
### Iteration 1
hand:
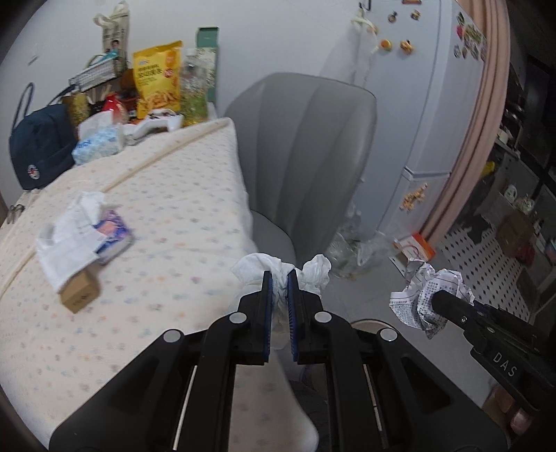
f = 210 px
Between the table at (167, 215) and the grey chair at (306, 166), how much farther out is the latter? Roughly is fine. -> 277 mm.
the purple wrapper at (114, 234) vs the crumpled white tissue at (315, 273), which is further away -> The purple wrapper.
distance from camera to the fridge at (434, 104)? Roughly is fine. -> 552 mm.

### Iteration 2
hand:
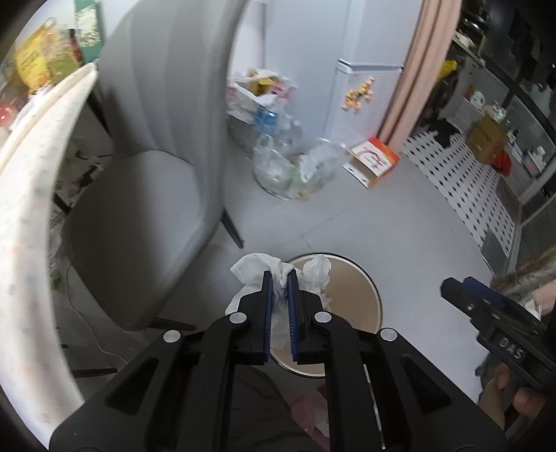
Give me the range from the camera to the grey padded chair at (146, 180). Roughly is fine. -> 459 mm.
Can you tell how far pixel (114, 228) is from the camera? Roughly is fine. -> 394 mm.
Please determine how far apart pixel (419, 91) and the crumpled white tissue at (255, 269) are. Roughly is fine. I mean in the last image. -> 1119 mm.
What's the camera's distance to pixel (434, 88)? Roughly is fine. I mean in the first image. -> 519 mm.
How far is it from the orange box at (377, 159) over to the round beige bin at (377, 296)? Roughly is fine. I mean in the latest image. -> 844 mm.
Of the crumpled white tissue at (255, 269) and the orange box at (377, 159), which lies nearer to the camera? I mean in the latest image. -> The crumpled white tissue.
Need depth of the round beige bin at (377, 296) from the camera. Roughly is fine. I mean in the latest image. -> 372 mm.
